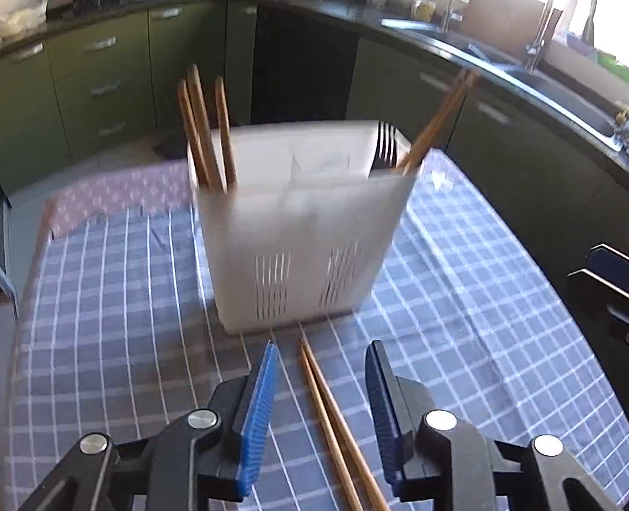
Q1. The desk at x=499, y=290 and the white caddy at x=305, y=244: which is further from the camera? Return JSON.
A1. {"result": "desk"}

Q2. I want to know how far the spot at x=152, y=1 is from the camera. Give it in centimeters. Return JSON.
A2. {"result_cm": 116.1}

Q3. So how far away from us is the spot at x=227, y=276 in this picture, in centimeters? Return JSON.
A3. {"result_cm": 23.6}

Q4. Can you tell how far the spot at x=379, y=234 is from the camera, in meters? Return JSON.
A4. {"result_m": 0.253}

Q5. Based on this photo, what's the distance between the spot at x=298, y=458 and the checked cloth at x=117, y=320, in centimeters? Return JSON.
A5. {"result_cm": 20.0}

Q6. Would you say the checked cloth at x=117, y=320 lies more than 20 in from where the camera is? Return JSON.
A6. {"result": false}

